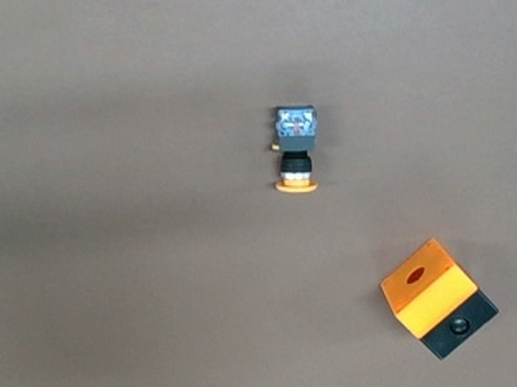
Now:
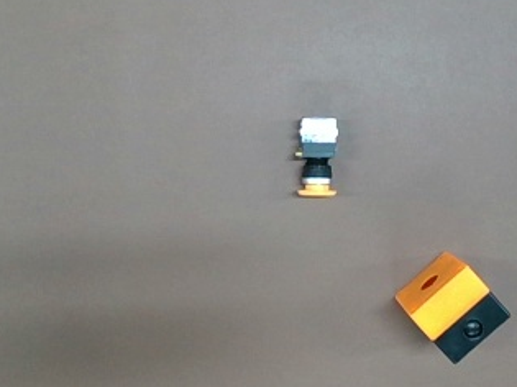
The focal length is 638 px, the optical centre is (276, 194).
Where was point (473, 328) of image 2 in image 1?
[460, 325]
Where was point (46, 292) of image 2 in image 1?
[22, 295]
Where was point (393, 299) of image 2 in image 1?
[378, 287]
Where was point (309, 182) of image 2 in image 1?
[288, 178]
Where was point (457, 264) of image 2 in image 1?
[443, 259]
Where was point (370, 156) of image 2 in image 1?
[352, 143]
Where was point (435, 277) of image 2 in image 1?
[421, 271]
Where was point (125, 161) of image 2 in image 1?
[91, 159]
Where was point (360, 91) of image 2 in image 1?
[340, 73]
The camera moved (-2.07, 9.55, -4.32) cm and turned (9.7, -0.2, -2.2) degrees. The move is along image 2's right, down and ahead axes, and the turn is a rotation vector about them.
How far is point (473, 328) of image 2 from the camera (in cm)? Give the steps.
Match in image 1: (460, 325)
Lens distortion: small
With the camera's turn undone = (460, 325) rotated by (-9.7, 0.2, 2.2) degrees = (465, 451)
Disparity in y = 451 − 328 = 123 px
Pixels from centre = 451 − 194 = 257 px
Depth = (focal length × move down − pixels from centre × move ahead) / disparity = (638 × 9.55 − 257 × (-4.32)) / 123 = (6092.9 − (-1110.24)) / 123 = 7203.14 / 123 = 58.6 cm
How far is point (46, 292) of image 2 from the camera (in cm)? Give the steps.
Match in image 1: (22, 295)
Lens distortion: small
With the camera's turn undone = (22, 295) rotated by (-9.7, 0.2, 2.2) degrees = (8, 399)
Disparity in y = 399 − 292 = 107 px
Pixels from centre = 399 − 194 = 205 px
Depth = (focal length × move down − pixels from centre × move ahead) / disparity = (638 × 9.55 − 205 × (-4.32)) / 107 = (6092.9 − (-885.6)) / 107 = 6978.5 / 107 = 65.2 cm
